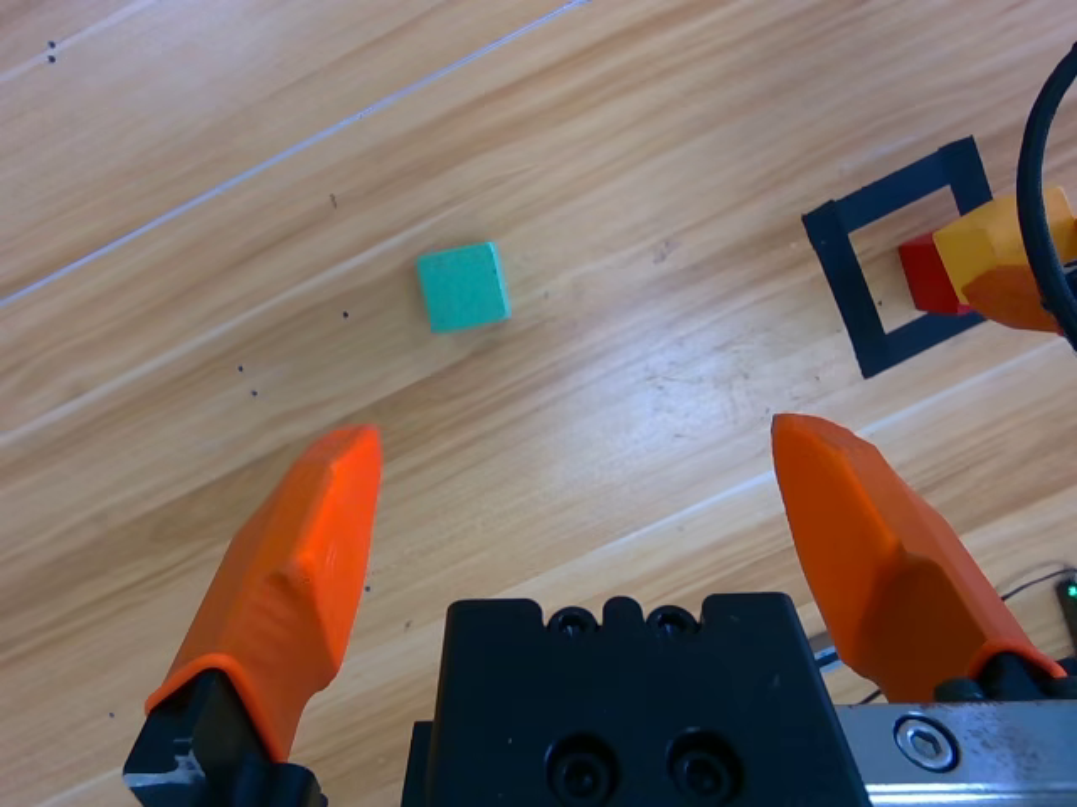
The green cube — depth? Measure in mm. 333 mm
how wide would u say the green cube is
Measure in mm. 42 mm
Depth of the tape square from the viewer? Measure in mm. 372 mm
